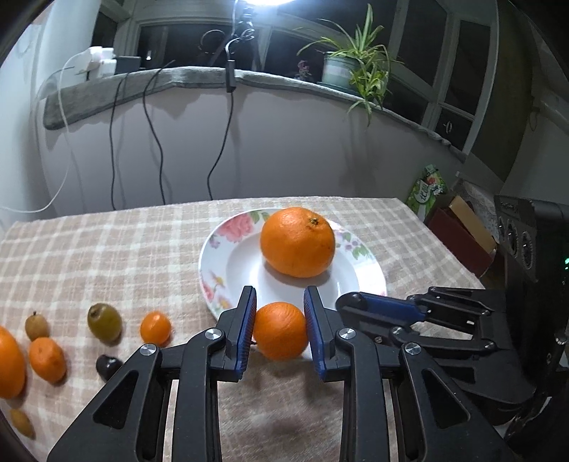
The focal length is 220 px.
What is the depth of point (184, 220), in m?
0.26
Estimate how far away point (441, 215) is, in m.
0.67
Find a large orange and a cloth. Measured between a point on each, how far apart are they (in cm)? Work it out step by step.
Large orange: pixel (297, 238), depth ~ 18.6 cm
Cloth: pixel (133, 260), depth ~ 19.4 cm
Offset across the image ~ 17.2 cm
Depth offset = 19.4 - 18.6 = 0.8 cm
Distance = sqrt(offset across the image**2 + depth offset**2) = sqrt(17.2**2 + 0.8**2) = 17.2 cm
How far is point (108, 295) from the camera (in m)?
0.15
